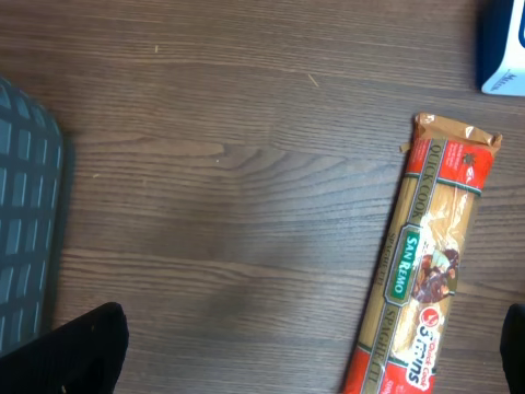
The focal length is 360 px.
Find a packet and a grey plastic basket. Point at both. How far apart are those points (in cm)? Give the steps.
Packet: at (455, 148), depth ≈ 35.9 cm
Grey plastic basket: at (10, 138), depth ≈ 26.6 cm
Offset in the image plane ≈ 37.4 cm
Depth offset = 35.9 - 26.6 = 9.3 cm
Straight-line distance = √(offset in the image plane² + depth offset²) = √(37.4² + 9.3²) = 38.5 cm
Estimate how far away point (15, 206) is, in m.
0.281
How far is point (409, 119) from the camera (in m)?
0.400
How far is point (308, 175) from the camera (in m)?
0.387
